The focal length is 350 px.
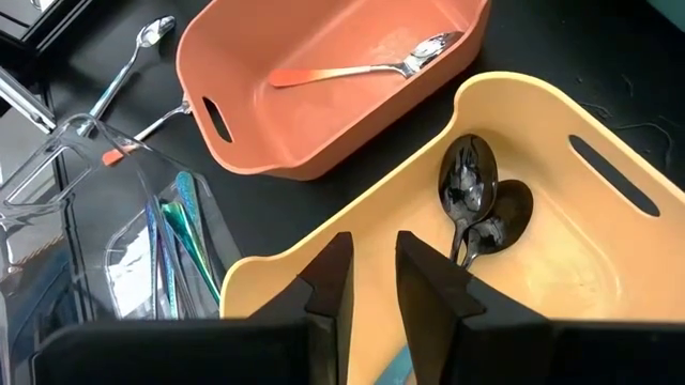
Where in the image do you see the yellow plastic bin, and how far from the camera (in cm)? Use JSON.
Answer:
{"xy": [599, 266], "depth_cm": 19.0}

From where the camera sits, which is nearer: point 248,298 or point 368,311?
point 248,298

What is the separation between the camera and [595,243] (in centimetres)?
19.3

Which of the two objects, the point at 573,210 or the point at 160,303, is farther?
the point at 160,303

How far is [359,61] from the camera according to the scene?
284 mm

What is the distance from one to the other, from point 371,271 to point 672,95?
0.21 m

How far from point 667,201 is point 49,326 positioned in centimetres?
45.7

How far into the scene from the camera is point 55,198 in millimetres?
405

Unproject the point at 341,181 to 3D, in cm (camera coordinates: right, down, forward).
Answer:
(0.1, -0.9, 27.2)

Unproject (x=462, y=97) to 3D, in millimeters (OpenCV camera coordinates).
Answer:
(62, -48, 177)

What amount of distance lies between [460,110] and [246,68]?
205 mm

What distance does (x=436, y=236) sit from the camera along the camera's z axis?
23.0cm

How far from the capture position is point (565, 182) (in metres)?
0.20

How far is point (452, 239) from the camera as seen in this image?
0.22 metres

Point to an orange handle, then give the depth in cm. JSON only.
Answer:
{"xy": [359, 65], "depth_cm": 28.3}

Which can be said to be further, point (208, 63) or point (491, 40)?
point (208, 63)

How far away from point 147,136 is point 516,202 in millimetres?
363

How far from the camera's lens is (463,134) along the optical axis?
20.1 cm

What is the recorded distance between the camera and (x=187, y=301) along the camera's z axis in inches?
11.76
